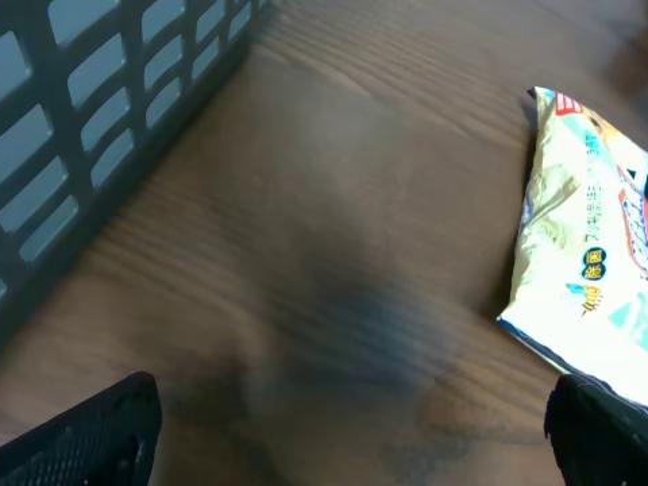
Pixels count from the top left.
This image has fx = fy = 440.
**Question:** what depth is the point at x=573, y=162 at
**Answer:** ~9.8 in

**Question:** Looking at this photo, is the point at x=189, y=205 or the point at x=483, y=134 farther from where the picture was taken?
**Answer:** The point at x=483, y=134

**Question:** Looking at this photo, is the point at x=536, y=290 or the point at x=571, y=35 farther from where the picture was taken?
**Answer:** The point at x=571, y=35

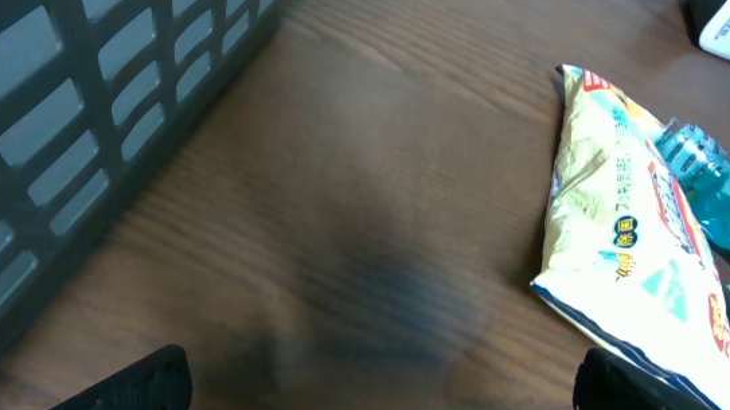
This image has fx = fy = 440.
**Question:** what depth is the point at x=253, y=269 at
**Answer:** ~7.9 in

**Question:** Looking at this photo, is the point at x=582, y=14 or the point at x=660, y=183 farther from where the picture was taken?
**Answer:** The point at x=582, y=14

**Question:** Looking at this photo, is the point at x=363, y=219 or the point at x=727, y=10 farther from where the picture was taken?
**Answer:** The point at x=727, y=10

